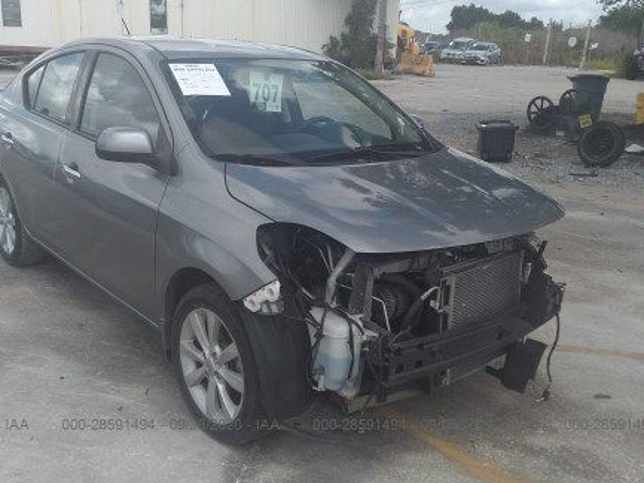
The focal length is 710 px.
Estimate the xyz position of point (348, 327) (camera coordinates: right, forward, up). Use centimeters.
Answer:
(11, 280, -34)

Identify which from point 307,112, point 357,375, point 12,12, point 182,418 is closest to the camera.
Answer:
point 357,375

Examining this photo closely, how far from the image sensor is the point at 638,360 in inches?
171

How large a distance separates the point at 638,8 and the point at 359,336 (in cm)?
1392

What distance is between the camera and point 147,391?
3.69 m

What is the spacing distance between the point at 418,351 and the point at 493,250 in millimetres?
719

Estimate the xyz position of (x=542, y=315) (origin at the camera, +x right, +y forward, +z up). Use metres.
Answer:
(1.08, 3.50, -0.37)

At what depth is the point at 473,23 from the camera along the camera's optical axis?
78.1 metres

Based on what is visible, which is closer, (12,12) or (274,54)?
(274,54)

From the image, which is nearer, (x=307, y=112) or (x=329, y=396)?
(x=329, y=396)

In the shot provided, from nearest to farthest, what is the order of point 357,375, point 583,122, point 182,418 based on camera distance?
point 357,375 < point 182,418 < point 583,122

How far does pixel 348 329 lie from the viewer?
280 centimetres

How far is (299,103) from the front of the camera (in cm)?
409

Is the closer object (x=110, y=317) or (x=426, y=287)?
(x=426, y=287)

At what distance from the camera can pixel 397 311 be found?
3.03 m

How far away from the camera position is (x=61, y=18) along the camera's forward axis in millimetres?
28200

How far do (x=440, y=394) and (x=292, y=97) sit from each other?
1.87 meters

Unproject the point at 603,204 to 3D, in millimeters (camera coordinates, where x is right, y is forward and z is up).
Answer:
(3349, 8515, 442)

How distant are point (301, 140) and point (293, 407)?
1.44 meters

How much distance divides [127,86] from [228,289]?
1.57 metres

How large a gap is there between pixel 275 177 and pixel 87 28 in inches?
1115

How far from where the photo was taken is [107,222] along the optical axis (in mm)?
3731

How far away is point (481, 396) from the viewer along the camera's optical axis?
3816 millimetres
